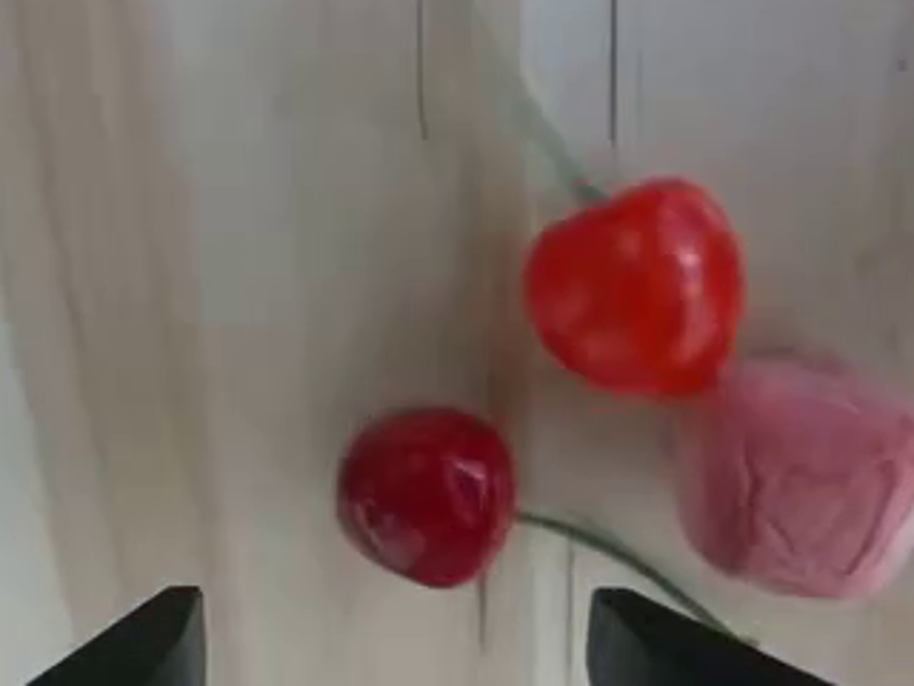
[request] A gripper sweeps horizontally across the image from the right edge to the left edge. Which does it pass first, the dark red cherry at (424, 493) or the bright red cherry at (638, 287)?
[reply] the bright red cherry
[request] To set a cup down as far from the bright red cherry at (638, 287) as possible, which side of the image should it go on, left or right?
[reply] left
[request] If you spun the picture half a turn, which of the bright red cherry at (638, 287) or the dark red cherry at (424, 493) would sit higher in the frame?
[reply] the dark red cherry
